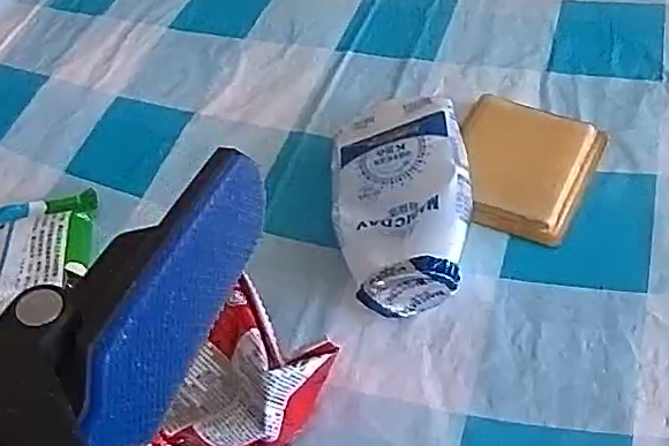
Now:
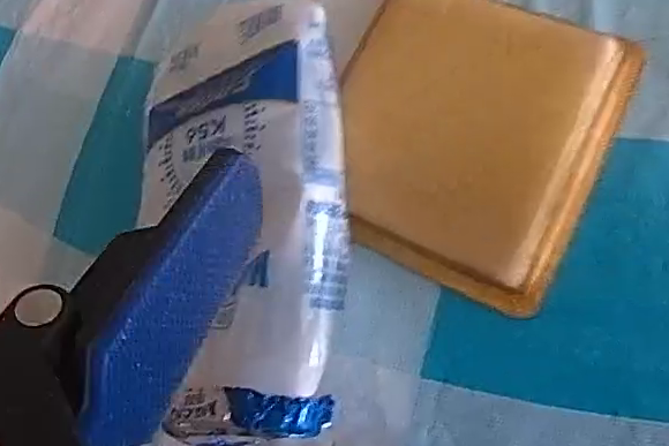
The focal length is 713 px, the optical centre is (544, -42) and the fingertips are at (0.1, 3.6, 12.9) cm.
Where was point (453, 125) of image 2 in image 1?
[516, 159]
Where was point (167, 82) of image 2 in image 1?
[353, 134]
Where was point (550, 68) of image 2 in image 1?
[563, 137]
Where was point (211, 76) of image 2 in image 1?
[389, 129]
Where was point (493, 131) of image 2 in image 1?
[535, 163]
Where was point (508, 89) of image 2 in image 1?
[542, 146]
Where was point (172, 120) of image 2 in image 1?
[363, 149]
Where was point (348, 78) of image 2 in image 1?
[464, 133]
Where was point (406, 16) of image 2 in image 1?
[487, 113]
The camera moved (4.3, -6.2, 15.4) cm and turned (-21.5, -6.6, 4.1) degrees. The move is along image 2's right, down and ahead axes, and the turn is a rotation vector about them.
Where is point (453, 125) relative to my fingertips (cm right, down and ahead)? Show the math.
Match in image 1: (516, 159)
Lens distortion: small
Corrected for the turn = (516, 159) rotated by (21.5, 6.6, -4.1) degrees = (603, -115)
Disparity in y = -115 − 125 = -240 px
Pixels from centre = -115 − (-42) = -73 px
Depth = (focal length × move down − pixels from centre × move ahead) / disparity = (713 × (-6.2) − (-73) × 15.4) / (-240) = (-4420.6 − (-1124.2)) / (-240) = -3296.4 / (-240) = 13.7 cm
Right of the camera = (x − centre x) × depth / focal length = (453 − 544) × 13.7 / 713 = -1.7 cm
Down from the camera = (y − centre y) × depth / focal length = (125 − (-42)) × 13.7 / 713 = 3.2 cm
Offset = (right, down, depth) − fingertips = (-1.7, 3.2, 13.7) − (0.1, 3.6, 12.9) = (-1.8, -0.4, 0.8) cm
Between the fingers? maybe
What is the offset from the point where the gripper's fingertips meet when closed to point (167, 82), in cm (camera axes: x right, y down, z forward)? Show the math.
Match in image 1: (353, 134)
Lens distortion: too large to triangulate
Depth by eye ≈ 14.7 cm
Right of the camera ≈ -8.8 cm
Down from the camera ≈ 2.9 cm
Offset = (right, down, depth) − fingertips = (-8.8, 2.9, 14.7) − (0.1, 3.6, 12.9) = (-8.9, -0.7, 1.8) cm
Between the fingers? no
